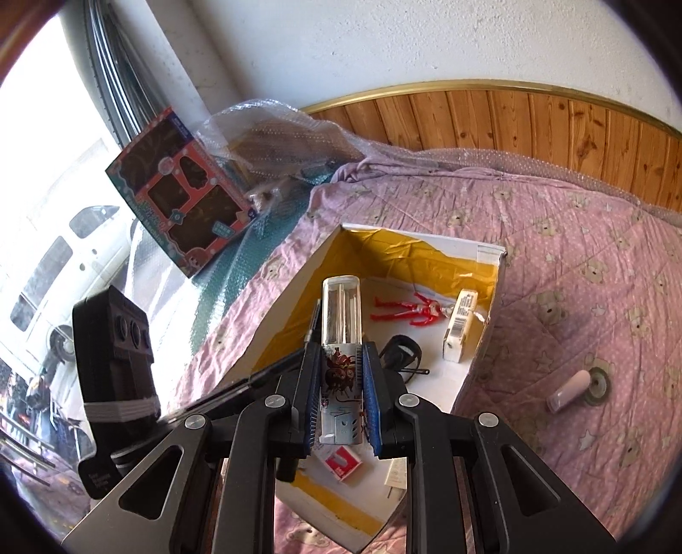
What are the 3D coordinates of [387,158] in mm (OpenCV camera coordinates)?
(126, -312, 600)

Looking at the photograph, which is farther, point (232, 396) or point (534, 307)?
point (534, 307)

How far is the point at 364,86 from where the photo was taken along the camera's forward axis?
1.683 ft

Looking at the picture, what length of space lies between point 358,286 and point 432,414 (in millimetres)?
74

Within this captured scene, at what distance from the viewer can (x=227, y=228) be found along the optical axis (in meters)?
0.712

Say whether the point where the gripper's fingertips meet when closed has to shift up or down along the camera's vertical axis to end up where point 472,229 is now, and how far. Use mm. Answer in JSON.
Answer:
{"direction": "up", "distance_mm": 133}

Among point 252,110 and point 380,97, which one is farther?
point 252,110

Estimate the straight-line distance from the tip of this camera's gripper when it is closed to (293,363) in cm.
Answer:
3.5

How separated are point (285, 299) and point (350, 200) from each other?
0.390 metres

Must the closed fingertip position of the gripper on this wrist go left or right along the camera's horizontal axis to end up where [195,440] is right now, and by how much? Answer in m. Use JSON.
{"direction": "left", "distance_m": 0.042}

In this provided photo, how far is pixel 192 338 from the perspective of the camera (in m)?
0.525

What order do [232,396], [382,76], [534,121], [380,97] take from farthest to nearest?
[380,97] → [382,76] → [534,121] → [232,396]

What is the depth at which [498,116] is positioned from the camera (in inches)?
15.62

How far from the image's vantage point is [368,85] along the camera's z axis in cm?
50.4

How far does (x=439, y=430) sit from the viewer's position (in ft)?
0.210

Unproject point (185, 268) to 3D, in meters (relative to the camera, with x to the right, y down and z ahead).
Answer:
(-0.460, -0.042, 0.699)

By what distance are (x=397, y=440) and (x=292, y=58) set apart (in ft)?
2.657

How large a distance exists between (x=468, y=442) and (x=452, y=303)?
0.312 meters

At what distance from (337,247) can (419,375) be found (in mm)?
206

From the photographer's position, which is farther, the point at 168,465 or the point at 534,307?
the point at 534,307

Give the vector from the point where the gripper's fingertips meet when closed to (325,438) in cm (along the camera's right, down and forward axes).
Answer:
(-0.6, 3.3, -2.7)

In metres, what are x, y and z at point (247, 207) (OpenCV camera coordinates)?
(-0.266, -0.222, 0.720)

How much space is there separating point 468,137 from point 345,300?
572 millimetres

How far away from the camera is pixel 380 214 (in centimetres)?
55.7

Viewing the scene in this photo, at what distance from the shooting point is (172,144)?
1.931 feet

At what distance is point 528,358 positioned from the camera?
0.255 meters

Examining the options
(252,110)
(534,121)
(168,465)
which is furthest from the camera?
(252,110)
